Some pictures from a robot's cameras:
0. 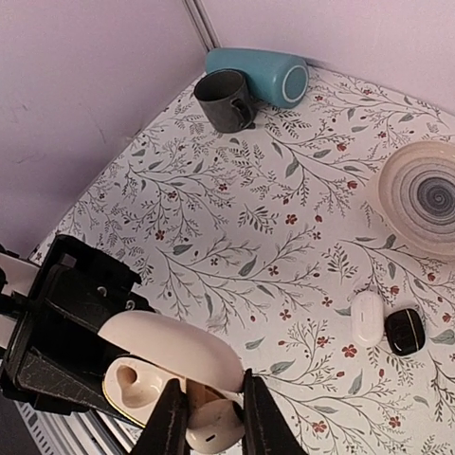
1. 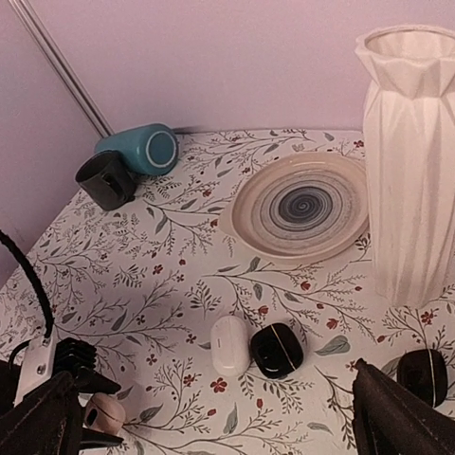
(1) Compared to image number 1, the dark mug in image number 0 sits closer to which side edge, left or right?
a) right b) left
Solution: a) right
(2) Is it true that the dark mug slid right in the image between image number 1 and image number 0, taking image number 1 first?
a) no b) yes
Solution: b) yes
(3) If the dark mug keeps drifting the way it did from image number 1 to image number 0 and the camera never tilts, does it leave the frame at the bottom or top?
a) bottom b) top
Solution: b) top
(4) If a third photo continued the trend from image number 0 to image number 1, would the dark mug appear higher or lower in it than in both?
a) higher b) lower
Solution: b) lower
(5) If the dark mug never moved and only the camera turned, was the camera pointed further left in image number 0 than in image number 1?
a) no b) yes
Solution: b) yes
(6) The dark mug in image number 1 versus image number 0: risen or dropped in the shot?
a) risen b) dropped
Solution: b) dropped
